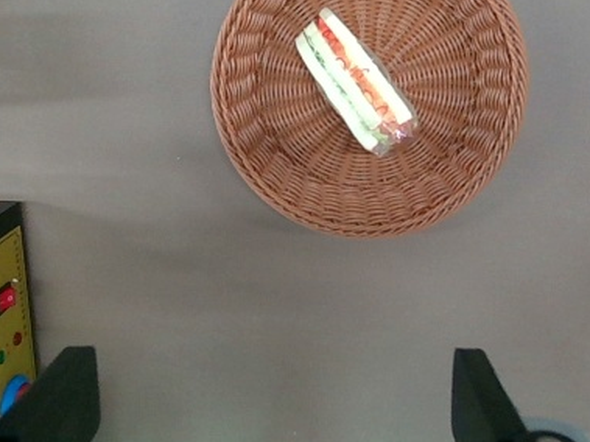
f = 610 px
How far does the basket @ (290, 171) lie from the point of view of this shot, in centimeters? 61.4
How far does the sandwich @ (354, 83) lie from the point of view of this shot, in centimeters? 51.9
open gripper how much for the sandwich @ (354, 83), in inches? 2.1
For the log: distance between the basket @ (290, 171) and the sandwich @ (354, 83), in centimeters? 13.7
